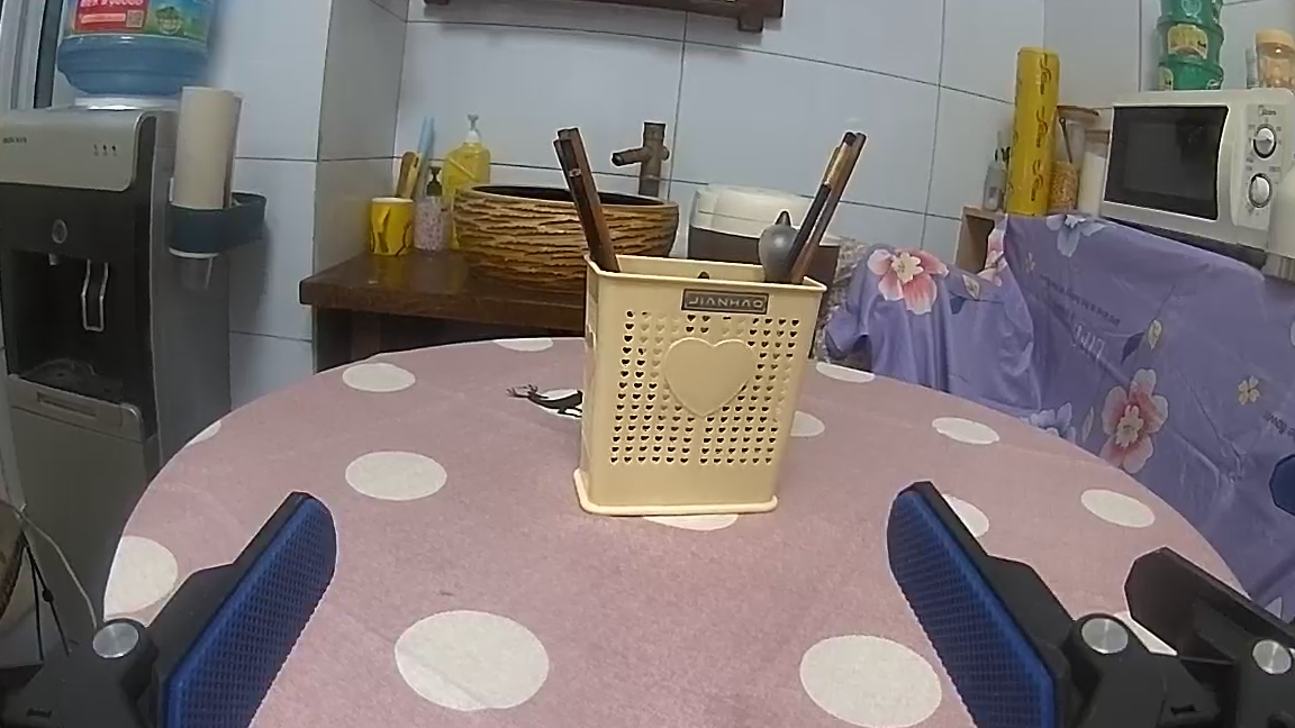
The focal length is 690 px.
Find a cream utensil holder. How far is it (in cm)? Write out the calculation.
Position in the image: (694, 351)
Opposite edges: (584, 383), (797, 396)
Size in the image = √((797 - 584)² + (396 - 383)²) = 213 px
Actual size ≈ 13.5 cm
Depth = focal length × actual size / size in the image = 690 × 13.5 / 213 = 43.7 cm
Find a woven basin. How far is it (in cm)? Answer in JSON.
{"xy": [525, 235], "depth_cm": 102.7}
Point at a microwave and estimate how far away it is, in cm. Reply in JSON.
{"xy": [1193, 153], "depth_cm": 80.8}
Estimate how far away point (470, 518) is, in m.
0.40
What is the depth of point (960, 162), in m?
1.43
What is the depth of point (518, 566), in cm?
35.4
